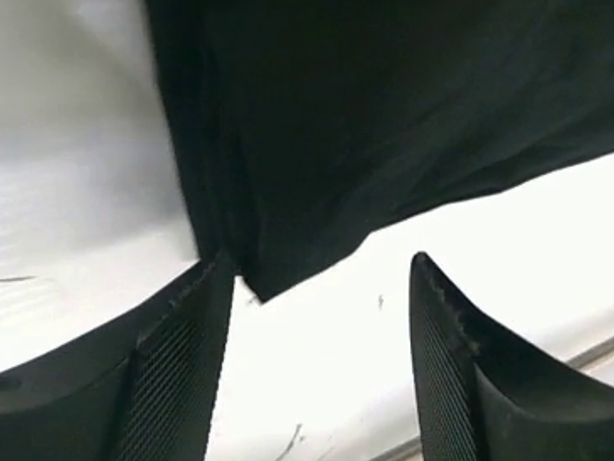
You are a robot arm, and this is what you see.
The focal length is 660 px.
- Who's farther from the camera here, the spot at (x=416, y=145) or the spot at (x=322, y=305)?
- the spot at (x=322, y=305)
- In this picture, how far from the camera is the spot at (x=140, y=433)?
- 3.4 inches
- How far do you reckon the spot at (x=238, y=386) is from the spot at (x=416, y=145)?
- 5.0 inches
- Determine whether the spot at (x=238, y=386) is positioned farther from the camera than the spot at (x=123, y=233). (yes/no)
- yes
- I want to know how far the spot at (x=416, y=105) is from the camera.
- 7.1 inches
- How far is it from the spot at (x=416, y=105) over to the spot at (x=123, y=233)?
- 3.4 inches
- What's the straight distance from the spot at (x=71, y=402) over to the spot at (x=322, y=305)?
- 7.3 inches
